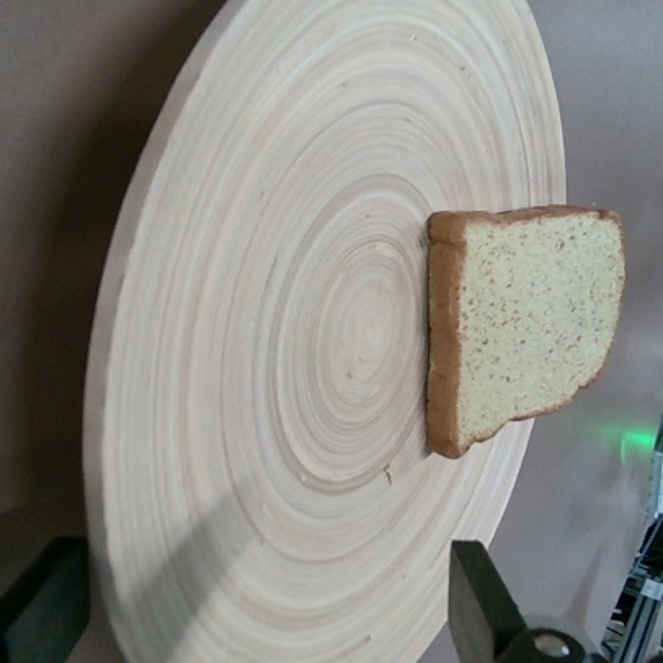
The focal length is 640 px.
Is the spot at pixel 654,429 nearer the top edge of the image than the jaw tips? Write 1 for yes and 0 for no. 1
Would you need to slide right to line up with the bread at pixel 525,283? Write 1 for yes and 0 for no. 1
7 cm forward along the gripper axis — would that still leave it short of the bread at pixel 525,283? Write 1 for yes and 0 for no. 1
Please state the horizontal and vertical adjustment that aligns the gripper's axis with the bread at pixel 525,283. right by 11.2 cm, up by 6.5 cm
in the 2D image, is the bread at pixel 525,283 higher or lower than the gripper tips higher
